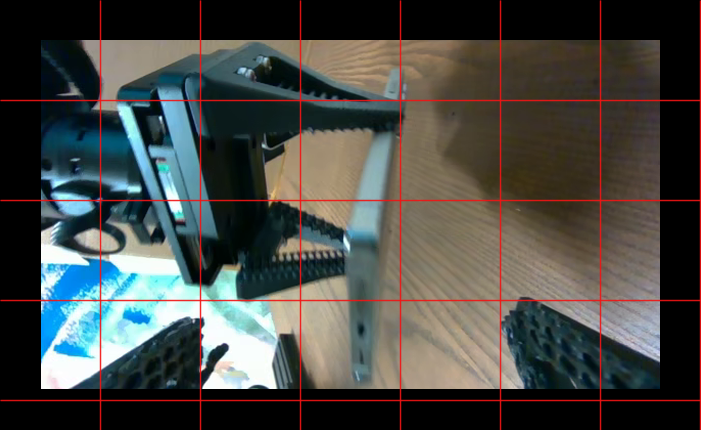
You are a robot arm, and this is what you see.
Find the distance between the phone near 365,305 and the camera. approximately 10.0 centimeters
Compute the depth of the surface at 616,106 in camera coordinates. approximately 15.2 centimeters
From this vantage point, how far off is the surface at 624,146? approximately 14.6 centimeters
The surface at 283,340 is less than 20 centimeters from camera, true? no
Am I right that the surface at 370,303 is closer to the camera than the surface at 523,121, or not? yes
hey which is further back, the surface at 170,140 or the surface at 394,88 the surface at 394,88
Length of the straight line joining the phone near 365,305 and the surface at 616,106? approximately 14.8 centimeters
